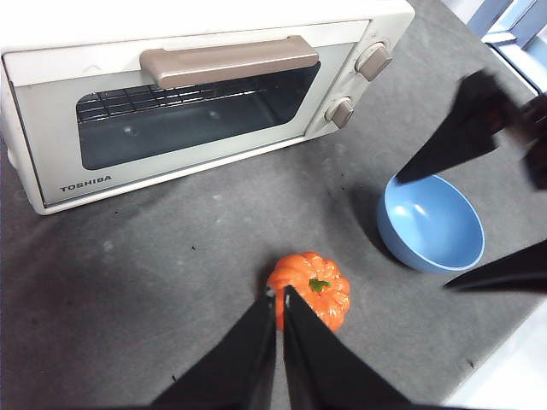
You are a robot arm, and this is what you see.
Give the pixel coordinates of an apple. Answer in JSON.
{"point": null}
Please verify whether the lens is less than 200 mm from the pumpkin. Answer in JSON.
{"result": false}
